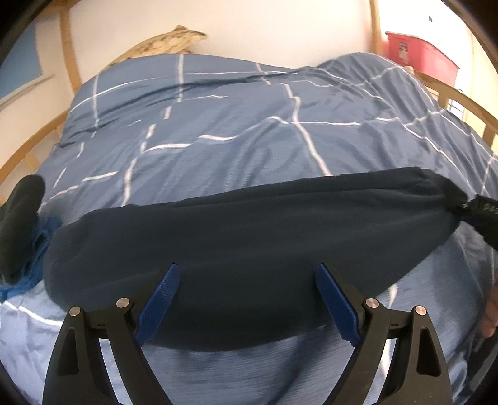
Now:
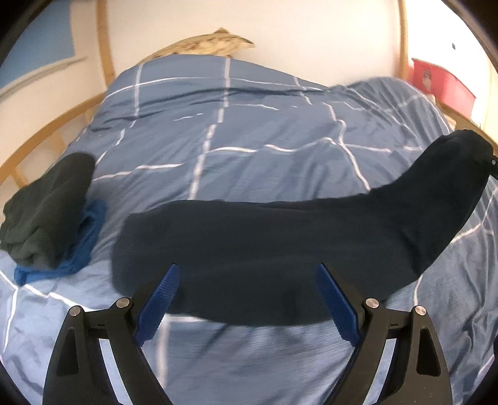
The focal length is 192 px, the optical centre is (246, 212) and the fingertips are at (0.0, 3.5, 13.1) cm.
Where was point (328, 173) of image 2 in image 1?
[270, 157]
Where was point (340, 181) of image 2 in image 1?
[286, 164]
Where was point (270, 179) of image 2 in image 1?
[201, 174]
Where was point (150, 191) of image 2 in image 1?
[90, 203]
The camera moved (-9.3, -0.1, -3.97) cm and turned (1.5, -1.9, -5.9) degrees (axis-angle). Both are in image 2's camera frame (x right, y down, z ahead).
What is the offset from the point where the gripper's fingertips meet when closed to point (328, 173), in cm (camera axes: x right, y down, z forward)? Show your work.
Same point in image 1: (270, 157)
Lens distortion: too large to triangulate
Depth ≈ 31.5 cm
Right of the camera ≈ 14.5 cm
Down from the camera ≈ -6.9 cm
Offset = (right, down, depth) - fingertips = (14.5, -6.9, 31.5) - (0.0, 3.5, 13.1) = (14.5, -10.4, 18.4) cm
Would the fingertips close on that exact spot? no
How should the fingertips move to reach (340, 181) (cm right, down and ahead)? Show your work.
Same point in image 1: (286, 164)
Lens distortion: too large to triangulate
Depth ≈ 30.4 cm
Right of the camera ≈ 16.5 cm
Down from the camera ≈ -5.4 cm
Offset = (right, down, depth) - fingertips = (16.5, -5.4, 30.4) - (0.0, 3.5, 13.1) = (16.5, -8.9, 17.3) cm
Would the fingertips close on that exact spot? no
